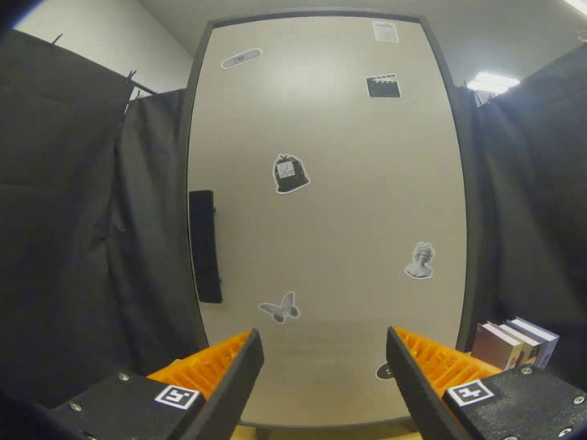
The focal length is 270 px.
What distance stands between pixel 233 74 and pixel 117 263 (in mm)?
1026

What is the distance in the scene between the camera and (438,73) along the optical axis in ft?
0.885

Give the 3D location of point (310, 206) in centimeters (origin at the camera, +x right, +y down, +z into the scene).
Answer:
(1.9, -1.8, 29.6)

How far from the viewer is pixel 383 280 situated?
0.289 m

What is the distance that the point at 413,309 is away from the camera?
285 millimetres

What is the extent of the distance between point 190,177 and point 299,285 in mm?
199

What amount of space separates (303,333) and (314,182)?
210mm

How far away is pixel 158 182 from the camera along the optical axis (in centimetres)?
106.9

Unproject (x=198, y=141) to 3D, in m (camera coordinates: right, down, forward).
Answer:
(-0.123, -0.112, 0.309)

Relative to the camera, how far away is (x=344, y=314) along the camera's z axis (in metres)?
0.295

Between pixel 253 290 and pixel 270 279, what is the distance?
1.07 inches

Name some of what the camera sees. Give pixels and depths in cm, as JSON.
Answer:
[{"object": "tall pale cabinet", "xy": [329, 225], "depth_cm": 29.5}, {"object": "dark vertical handle", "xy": [204, 245], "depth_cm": 29.9}]

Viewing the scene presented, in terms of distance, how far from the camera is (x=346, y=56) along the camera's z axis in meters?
0.287

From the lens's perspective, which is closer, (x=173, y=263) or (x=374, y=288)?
(x=374, y=288)

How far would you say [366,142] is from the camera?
0.287 m

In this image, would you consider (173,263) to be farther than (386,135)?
Yes

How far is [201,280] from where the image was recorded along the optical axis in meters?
0.300
